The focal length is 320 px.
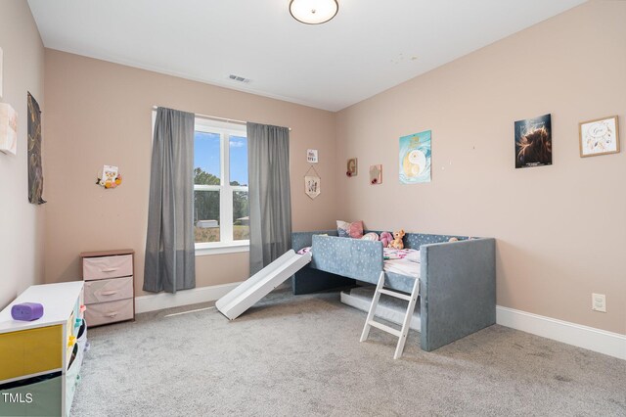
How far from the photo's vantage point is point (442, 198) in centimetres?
326

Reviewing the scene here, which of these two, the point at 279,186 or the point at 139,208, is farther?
the point at 279,186

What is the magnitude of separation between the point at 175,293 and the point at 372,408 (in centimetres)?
252

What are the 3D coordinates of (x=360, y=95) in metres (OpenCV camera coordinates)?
(0.62, -1.47, 4.11)

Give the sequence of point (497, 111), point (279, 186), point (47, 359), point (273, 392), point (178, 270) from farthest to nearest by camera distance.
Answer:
1. point (279, 186)
2. point (178, 270)
3. point (497, 111)
4. point (273, 392)
5. point (47, 359)

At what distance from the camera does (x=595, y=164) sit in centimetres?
228

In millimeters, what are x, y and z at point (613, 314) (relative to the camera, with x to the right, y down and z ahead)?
(2095, 739, 2205)

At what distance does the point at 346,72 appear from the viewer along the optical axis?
11.3 ft

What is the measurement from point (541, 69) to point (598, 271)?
161cm

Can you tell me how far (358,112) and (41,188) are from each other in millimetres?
3547

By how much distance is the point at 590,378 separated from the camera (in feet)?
6.24

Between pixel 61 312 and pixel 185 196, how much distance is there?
193cm

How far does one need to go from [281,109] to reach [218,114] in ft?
2.85

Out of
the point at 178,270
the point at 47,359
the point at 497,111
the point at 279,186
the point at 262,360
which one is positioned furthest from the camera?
the point at 279,186

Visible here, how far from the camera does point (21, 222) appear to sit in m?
2.10

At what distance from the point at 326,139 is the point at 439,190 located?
1950 mm

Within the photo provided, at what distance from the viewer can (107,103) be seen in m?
3.12

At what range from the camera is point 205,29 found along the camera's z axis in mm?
2613

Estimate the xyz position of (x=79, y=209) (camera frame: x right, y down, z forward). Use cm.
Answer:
(-219, 1, 297)

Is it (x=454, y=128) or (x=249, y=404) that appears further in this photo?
(x=454, y=128)

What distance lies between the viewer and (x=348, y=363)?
2.12 meters

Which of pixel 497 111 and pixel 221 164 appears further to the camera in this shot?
pixel 221 164

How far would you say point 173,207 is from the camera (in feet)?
11.0
